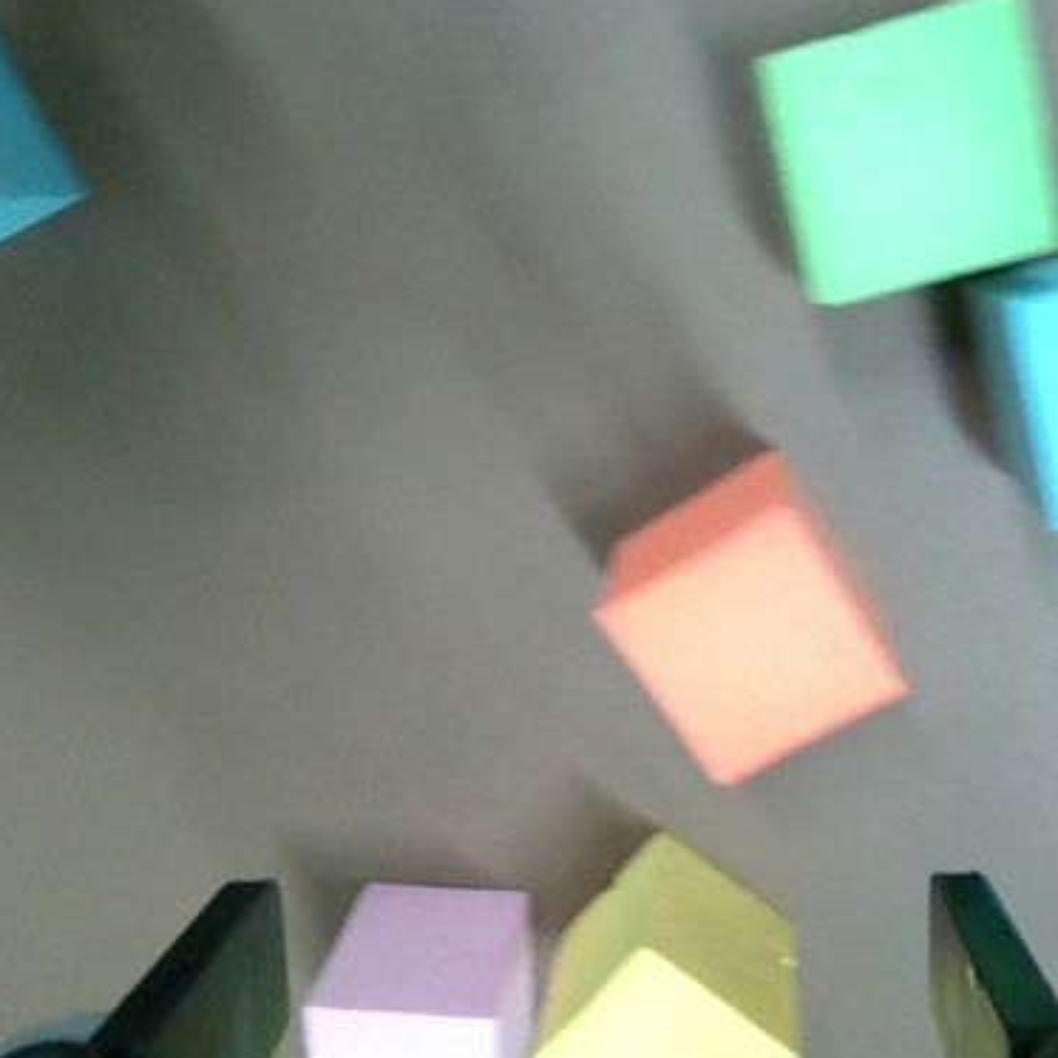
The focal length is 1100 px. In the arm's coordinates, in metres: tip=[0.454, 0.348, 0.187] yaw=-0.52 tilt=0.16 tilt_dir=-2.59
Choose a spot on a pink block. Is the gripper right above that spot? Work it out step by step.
Pink block: at (421, 1008)
Spot straight below the gripper: (674, 589)
Offset right in the picture ~ -0.078 m
Offset up in the picture ~ -0.136 m
Picture right, in the arm's axes = (cos(yaw), sin(yaw)) = (cos(-0.52), sin(-0.52)) = (0.868, -0.497)
Picture up, in the arm's axes = (-sin(yaw), cos(yaw)) = (0.497, 0.868)
Move = offset right * picture right + offset up * picture up = -0.078 * (0.868, -0.497) + (-0.136) * (0.497, 0.868) = (-0.135, -0.079) m
Target = tip + move = (0.454, 0.348) + (-0.135, -0.079) = (0.319, 0.269) m
Distance to move = sqrt((-0.135)**2 + (-0.079)**2) = 0.156 m
Lined up (within 0.02 m)? 0.156 >= 0.02, so no
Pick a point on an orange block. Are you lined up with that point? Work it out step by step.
Orange block: at (736, 614)
Spot straight below the gripper: (674, 589)
Offset right in the picture ~ 0.017 m
Offset up in the picture ~ -0.007 m
Picture right, in the arm's axes = (cos(yaw), sin(yaw)) = (cos(-0.52), sin(-0.52)) = (0.868, -0.497)
Picture up, in the arm's axes = (-sin(yaw), cos(yaw)) = (0.497, 0.868)
Move = offset right * picture right + offset up * picture up = 0.017 * (0.868, -0.497) + (-0.007) * (0.497, 0.868) = (0.011, -0.015) m
Target = tip + move = (0.454, 0.348) + (0.011, -0.015) = (0.465, 0.333) m
Distance to move = sqrt(0.011**2 + (-0.015)**2) = 0.019 m
Lined up (within 0.02 m)? 0.019 < 0.02, so yes
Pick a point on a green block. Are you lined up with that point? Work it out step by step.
Green block: at (911, 143)
Spot straight below the gripper: (674, 589)
Offset right in the picture ~ 0.058 m
Offset up in the picture ~ 0.112 m
Picture right, in the arm's axes = (cos(yaw), sin(yaw)) = (cos(-0.52), sin(-0.52)) = (0.868, -0.497)
Picture up, in the arm's axes = (-sin(yaw), cos(yaw)) = (0.497, 0.868)
Move = offset right * picture right + offset up * picture up = 0.058 * (0.868, -0.497) + 0.112 * (0.497, 0.868) = (0.106, 0.068) m
Target = tip + move = (0.454, 0.348) + (0.106, 0.068) = (0.560, 0.416) m
Distance to move = sqrt(0.106**2 + 0.068**2) = 0.126 m
Lined up (within 0.02 m)? 0.126 >= 0.02, so no
